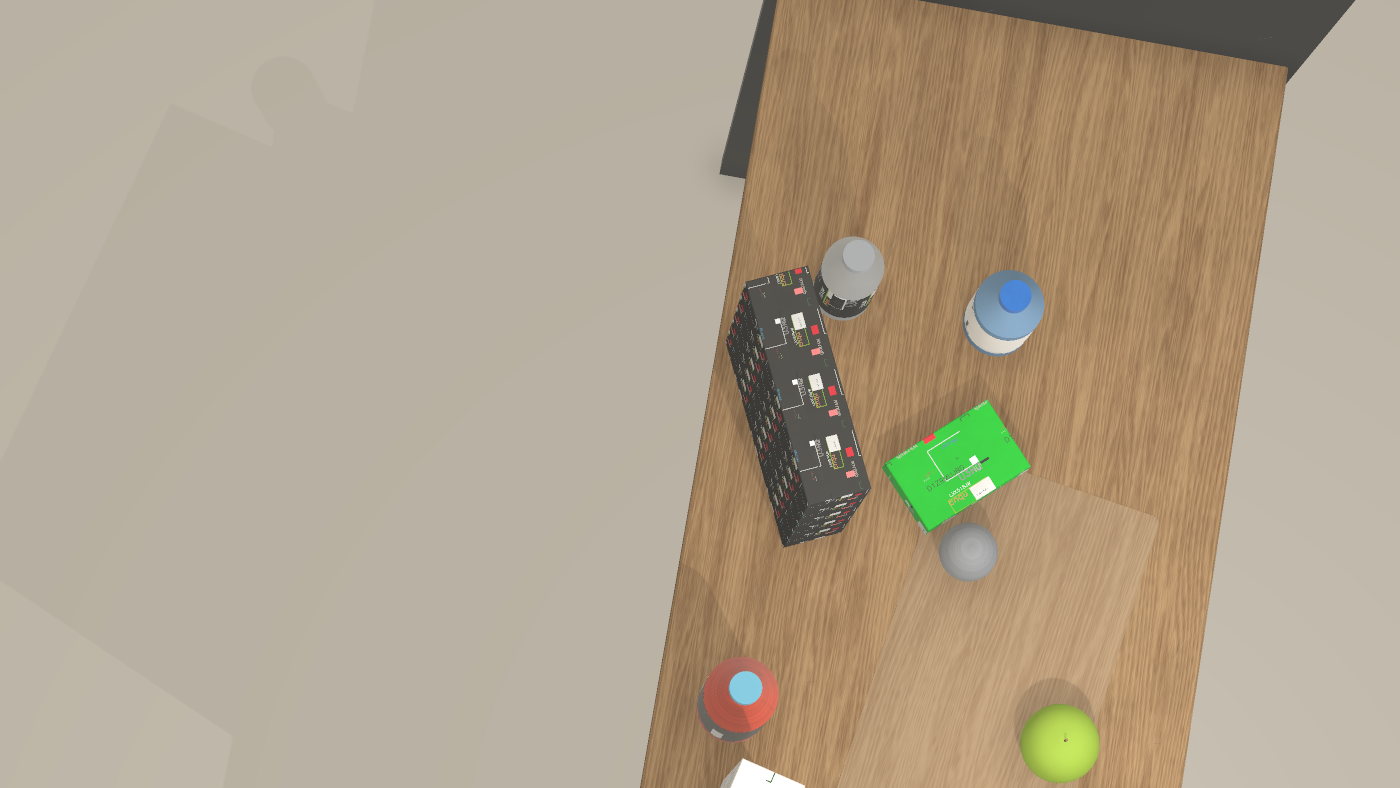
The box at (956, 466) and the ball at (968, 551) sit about 0.09 m from each other.
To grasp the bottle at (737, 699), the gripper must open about 0.07 m.
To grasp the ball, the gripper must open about 0.06 m.
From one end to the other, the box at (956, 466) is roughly 0.12 m.
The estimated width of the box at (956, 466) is 0.08 m.
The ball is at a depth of 3.62 m.
